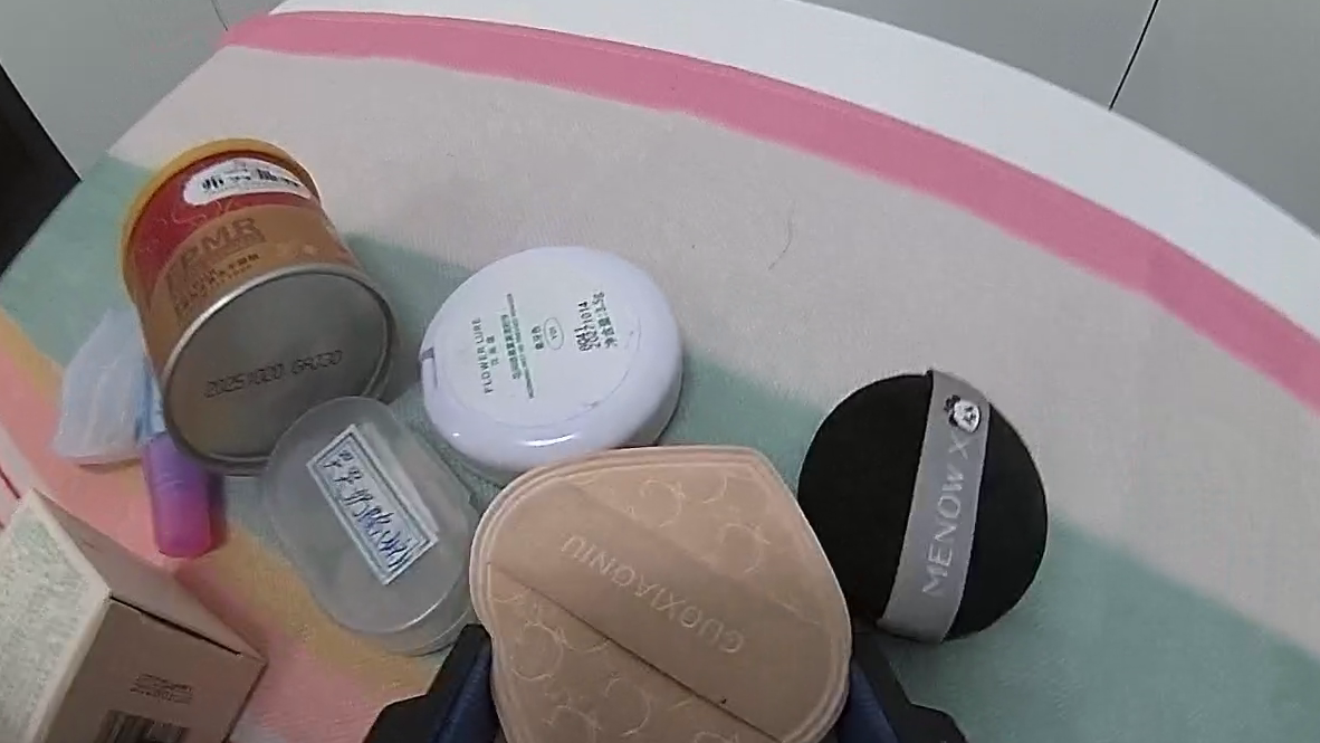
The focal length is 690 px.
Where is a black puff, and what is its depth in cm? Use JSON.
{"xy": [926, 512], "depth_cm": 12.1}
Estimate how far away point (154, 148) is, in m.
0.216
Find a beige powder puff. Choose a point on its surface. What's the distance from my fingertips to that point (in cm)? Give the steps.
Where the fingertips would meet: pixel (665, 656), depth ≈ 12.9 cm
Beige powder puff: pixel (663, 618), depth ≈ 11.1 cm
Ahead = object depth − fingertip depth = 11.1 − 12.9 = -1.8 cm
Right of the fingertips ≈ -0.1 cm
Down from the fingertips ≈ -1.2 cm
Distance = √(ahead² + right² + down²) = √((-1.8)² + (-0.1)² + (-1.2)²) = 2.2 cm
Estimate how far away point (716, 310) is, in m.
0.160
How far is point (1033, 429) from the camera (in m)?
0.143
